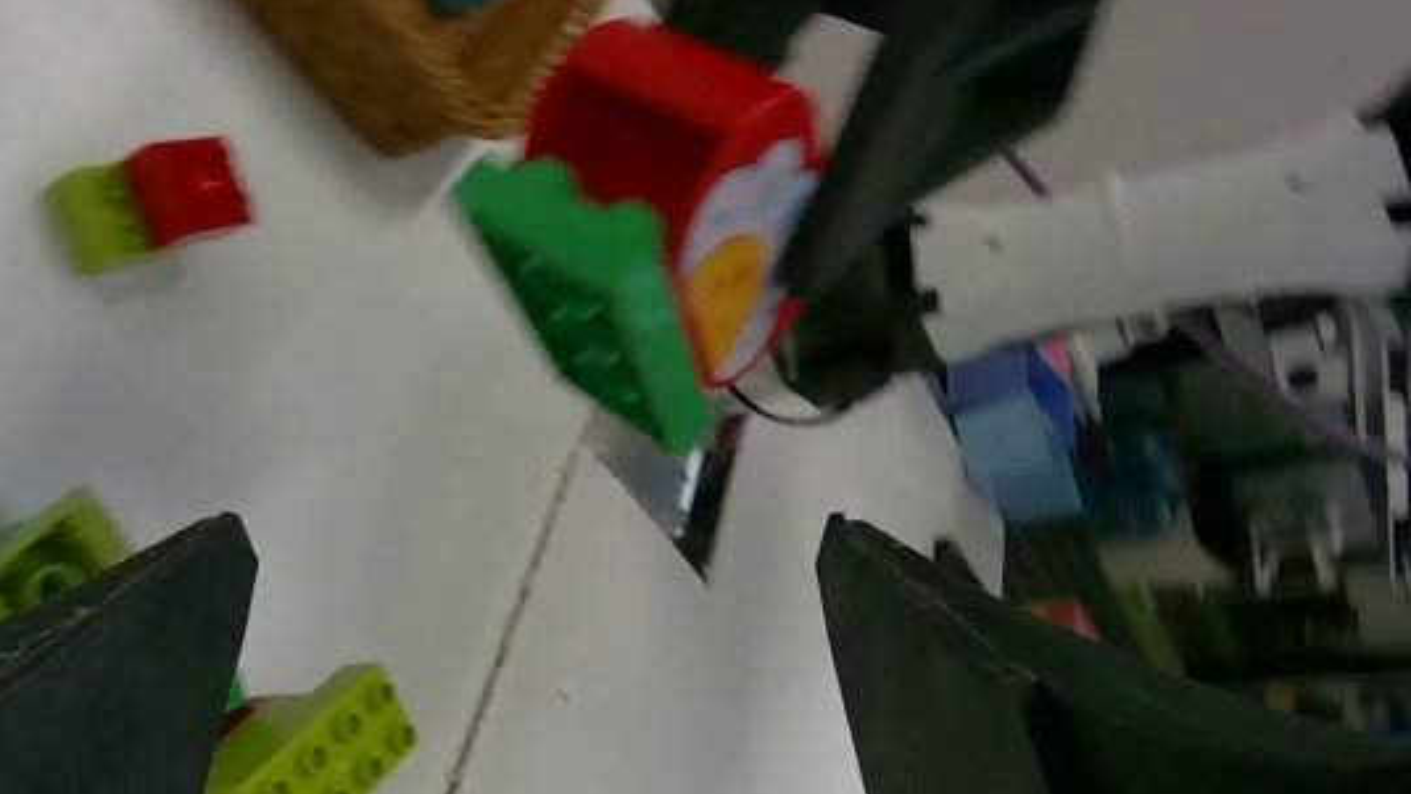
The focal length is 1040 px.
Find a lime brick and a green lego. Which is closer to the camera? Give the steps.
Lime brick: pixel (96, 209), depth: about 32.9 cm
Green lego: pixel (581, 267), depth: about 13.7 cm
Comparison: 13.7 < 32.9
Closer to the camera: green lego
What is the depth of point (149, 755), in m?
0.116
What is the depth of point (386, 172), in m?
0.466
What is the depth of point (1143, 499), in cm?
408.8
